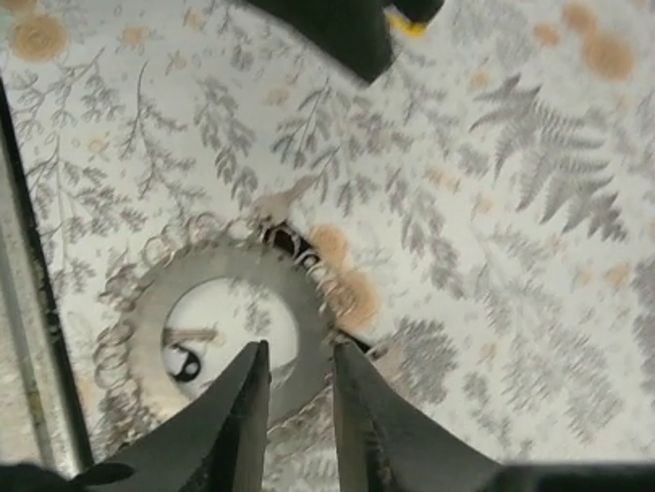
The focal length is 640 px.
Camera distance of the spot at (329, 241)?
437 millimetres
Tell me the distance from the viewpoint to the spot at (424, 358).
420 millimetres
Length of the straight line joining the spot at (109, 94) and the spot at (329, 241)?
187 millimetres
Depth of the spot at (409, 65) from the viewer?
500 millimetres
I want to know how far the spot at (109, 94) is from the camera.
445 millimetres
Work out how far the spot at (400, 271) is from the camera's viewpoint.
439 millimetres
How much distance separates the camera from the spot at (117, 352)?
386 millimetres
How far apart, point to point, are the spot at (424, 358) and the spot at (117, 352)?
198 millimetres
